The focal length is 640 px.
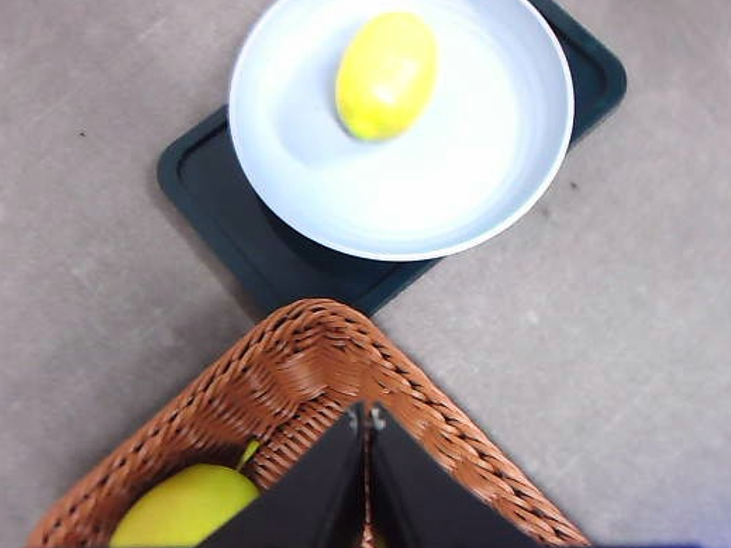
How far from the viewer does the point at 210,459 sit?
0.328 m

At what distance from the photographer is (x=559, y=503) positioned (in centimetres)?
33.9

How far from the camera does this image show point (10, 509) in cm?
35.4

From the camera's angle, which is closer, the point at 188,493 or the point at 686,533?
the point at 188,493

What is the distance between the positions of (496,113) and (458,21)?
0.067 m

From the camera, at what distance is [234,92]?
39.0 centimetres

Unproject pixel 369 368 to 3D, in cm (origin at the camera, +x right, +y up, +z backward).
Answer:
(0.2, -4.7, -31.3)

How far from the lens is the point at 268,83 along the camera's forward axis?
40.5 cm

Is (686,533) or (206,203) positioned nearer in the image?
(686,533)

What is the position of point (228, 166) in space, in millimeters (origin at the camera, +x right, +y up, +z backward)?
(-87, 68, -411)

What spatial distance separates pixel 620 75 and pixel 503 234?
0.419 ft

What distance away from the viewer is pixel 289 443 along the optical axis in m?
0.347

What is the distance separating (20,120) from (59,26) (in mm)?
75

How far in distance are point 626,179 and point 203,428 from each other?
0.285m

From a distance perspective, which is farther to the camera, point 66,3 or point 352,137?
point 66,3

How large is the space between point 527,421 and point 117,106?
328 millimetres

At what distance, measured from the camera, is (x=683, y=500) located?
337 mm

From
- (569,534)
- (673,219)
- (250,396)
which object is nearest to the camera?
(569,534)

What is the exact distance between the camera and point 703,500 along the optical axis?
336mm

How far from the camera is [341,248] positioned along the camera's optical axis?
1.174 ft

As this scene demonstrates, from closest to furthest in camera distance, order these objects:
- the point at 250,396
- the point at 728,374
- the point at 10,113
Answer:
the point at 250,396 < the point at 728,374 < the point at 10,113

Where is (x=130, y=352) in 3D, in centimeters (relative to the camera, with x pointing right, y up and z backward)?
(-13.9, -4.7, -37.8)

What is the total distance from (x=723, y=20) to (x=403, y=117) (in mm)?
232
